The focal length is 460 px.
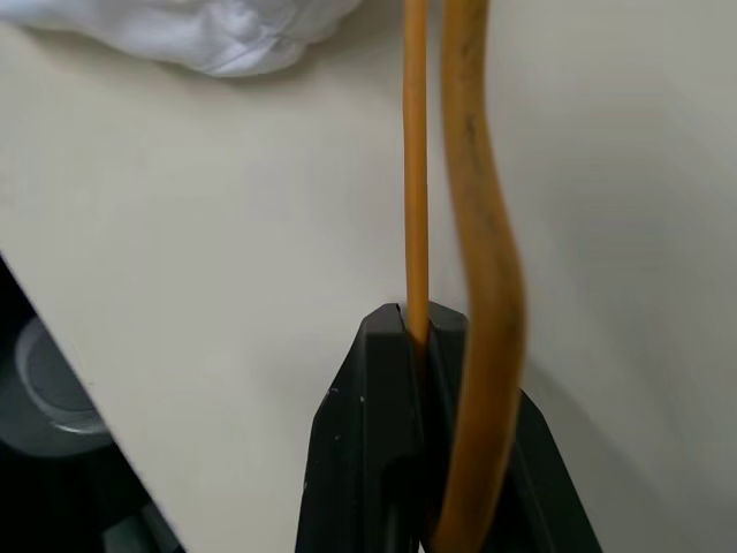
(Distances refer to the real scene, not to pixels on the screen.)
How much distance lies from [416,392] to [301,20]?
0.09m

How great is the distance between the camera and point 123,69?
124 millimetres

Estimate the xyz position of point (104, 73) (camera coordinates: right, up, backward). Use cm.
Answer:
(-7.3, 5.7, -12.5)

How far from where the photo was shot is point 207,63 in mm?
112

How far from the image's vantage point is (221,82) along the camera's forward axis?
4.72 inches

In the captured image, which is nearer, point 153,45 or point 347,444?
point 347,444

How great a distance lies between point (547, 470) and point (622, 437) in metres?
0.05

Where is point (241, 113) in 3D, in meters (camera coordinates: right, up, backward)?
(-0.032, 0.043, -0.119)

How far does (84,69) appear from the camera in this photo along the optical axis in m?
0.13

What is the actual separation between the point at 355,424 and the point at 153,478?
0.07 metres

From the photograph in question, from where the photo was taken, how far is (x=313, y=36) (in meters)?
0.11

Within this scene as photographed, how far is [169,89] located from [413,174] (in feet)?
0.27

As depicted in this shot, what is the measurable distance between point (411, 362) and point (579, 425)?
1.99 inches

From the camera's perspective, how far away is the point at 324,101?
0.11 m

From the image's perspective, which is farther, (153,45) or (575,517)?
(153,45)

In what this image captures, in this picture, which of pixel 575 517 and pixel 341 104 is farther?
pixel 341 104

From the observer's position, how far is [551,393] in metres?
0.10

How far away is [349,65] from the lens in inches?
4.42

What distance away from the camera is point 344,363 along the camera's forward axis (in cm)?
7.1

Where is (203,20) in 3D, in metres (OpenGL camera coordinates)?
(-0.038, 0.061, -0.106)

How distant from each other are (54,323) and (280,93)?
0.279ft
